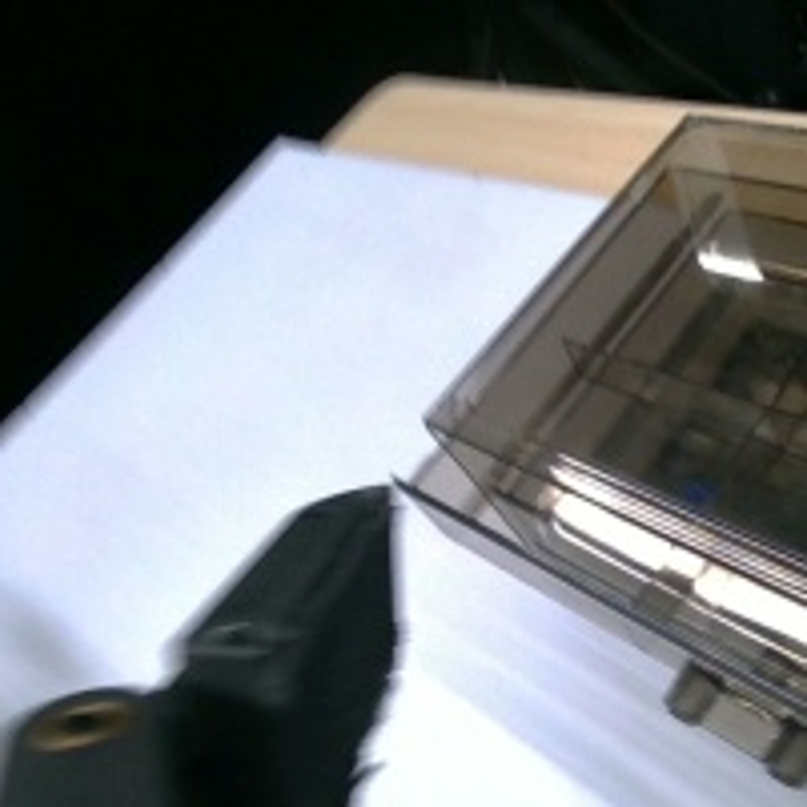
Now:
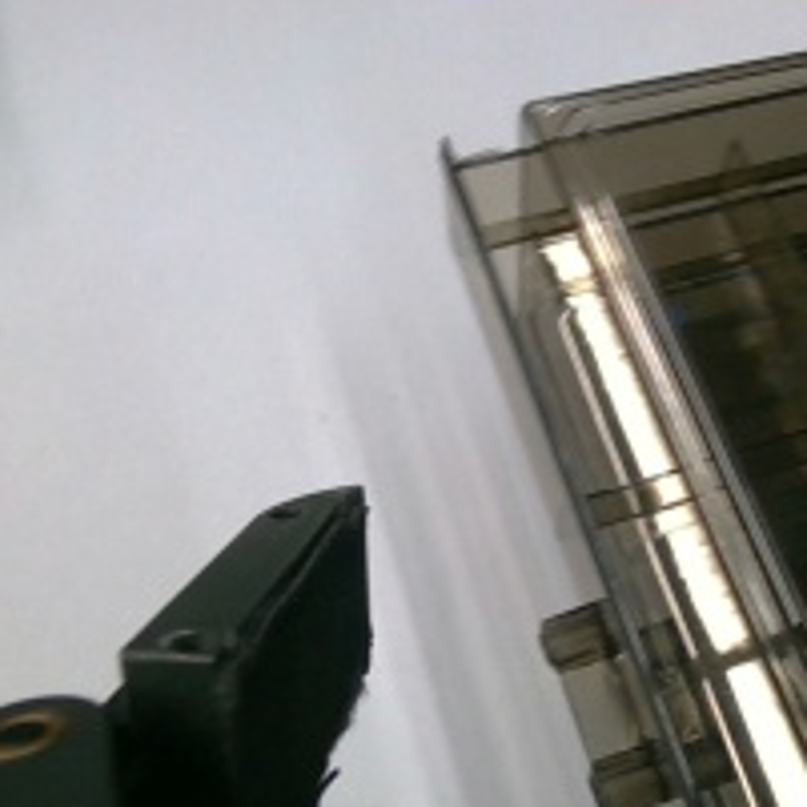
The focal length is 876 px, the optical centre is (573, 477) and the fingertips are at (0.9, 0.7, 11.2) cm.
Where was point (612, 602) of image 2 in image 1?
[703, 655]
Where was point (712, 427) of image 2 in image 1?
[699, 513]
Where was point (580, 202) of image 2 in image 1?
[503, 449]
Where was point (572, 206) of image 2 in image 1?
[500, 455]
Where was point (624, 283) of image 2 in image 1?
[577, 476]
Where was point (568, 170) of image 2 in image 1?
[479, 436]
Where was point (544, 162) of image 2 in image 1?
[462, 443]
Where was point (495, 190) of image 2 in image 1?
[447, 481]
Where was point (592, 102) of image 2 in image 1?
[460, 384]
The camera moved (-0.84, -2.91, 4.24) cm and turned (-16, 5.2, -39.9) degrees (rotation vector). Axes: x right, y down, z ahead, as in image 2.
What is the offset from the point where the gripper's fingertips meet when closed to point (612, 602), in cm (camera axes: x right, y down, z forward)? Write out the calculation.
Match in image 1: (703, 655)
Lens distortion: small
Corrected for the turn = (703, 655) rotated by (16, -5.2, 39.9) degrees = (567, 441)
Parallax in y = 441 - 602 = -161 px
Pixels from centre = 441 - 477 = -36 px
Depth = (focal length · move down - pixels from centre · move ahead) / parallax = (876 · (-2.91) - (-36) · 4.24) / (-161) = (-2549.16 - (-152.64)) / (-161) = -2396.52 / (-161) = 14.9 cm
Right of the camera = (x - centre x) · depth / focal length = (612 - 573) · 14.9 / 876 = 0.7 cm
Down from the camera = (y - centre y) · depth / focal length = (602 - 477) · 14.9 / 876 = 2.1 cm
From the fingertips = (right, down, depth) - fingertips = (0.7, 2.1, 14.9) - (0.9, 0.7, 11.2) = (-0.2, 1.4, 3.7) cm
Between the fingers? no
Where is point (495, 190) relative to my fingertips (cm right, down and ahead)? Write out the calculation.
Match in image 1: (447, 481)
Lens distortion: small
Corrected for the turn = (447, 481) rotated by (16, -5.2, 39.9) degrees = (477, 131)
Parallax in y = 131 - 190 = -59 px
Pixels from centre = 131 - 477 = -346 px
Depth = (focal length · move down - pixels from centre · move ahead) / parallax = (876 · (-2.91) - (-346) · 4.24) / (-59) = (-2549.16 - (-1467.04)) / (-59) = -1082.12 / (-59) = 18.3 cm
Right of the camera = (x - centre x) · depth / focal length = (495 - 573) · 18.3 / 876 = -1.6 cm
Down from the camera = (y - centre y) · depth / focal length = (190 - 477) · 18.3 / 876 = -6.0 cm
From the fingertips = (right, down, depth) - fingertips = (-1.6, -6.0, 18.3) - (0.9, 0.7, 11.2) = (-2.5, -6.7, 7.1) cm
Between the fingers? no
